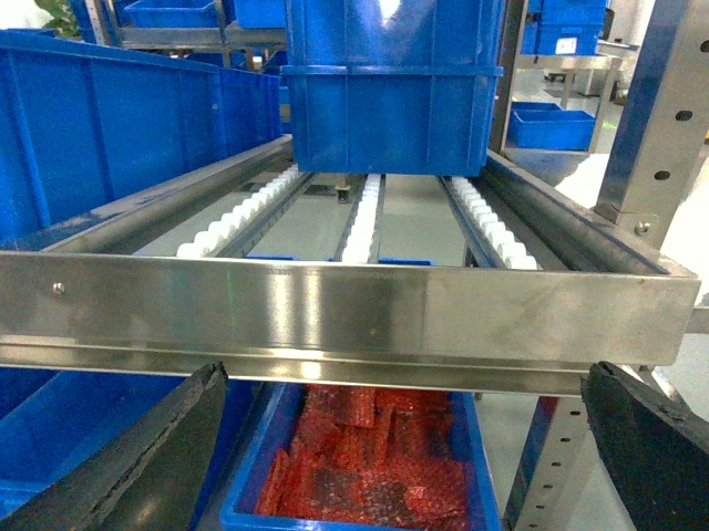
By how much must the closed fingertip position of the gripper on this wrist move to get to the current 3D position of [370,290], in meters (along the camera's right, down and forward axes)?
(-0.002, -0.013, 0.205)

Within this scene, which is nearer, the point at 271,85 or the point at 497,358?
the point at 497,358

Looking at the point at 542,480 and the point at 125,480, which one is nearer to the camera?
the point at 125,480

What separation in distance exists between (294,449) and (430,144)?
56.9 cm

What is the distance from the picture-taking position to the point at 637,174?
0.375 metres

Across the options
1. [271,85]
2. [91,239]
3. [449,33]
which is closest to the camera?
[91,239]

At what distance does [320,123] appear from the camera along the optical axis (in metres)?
0.739

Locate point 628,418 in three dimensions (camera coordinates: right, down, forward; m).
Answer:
(0.051, 0.027, 0.085)

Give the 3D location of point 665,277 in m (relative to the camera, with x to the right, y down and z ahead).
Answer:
(0.198, 0.001, 0.286)

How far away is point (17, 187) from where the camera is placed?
0.368m

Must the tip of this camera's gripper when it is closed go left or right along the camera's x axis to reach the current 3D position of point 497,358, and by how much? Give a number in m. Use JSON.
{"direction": "right", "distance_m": 0.090}

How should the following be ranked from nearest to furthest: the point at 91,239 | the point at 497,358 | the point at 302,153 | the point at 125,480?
1. the point at 125,480
2. the point at 497,358
3. the point at 91,239
4. the point at 302,153

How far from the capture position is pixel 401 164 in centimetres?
75.1

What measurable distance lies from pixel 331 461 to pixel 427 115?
1.937 feet

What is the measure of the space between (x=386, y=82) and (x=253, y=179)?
0.275 meters

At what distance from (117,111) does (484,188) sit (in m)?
0.546

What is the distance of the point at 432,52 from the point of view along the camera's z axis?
67.6cm

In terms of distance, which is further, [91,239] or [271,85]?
[271,85]

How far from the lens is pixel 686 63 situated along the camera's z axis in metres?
0.331

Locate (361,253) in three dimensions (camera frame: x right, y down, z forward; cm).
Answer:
(0.1, -2.0, 40.1)

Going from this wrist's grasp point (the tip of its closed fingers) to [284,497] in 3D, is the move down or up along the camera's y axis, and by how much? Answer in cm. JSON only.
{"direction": "down", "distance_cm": 30.5}

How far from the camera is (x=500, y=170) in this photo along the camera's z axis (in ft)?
2.313

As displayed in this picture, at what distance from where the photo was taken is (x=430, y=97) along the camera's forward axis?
2.296 ft

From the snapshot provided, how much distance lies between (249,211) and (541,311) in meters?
0.363

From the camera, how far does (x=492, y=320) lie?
306 mm

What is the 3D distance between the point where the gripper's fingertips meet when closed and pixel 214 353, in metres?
0.271

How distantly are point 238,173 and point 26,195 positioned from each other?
371 mm
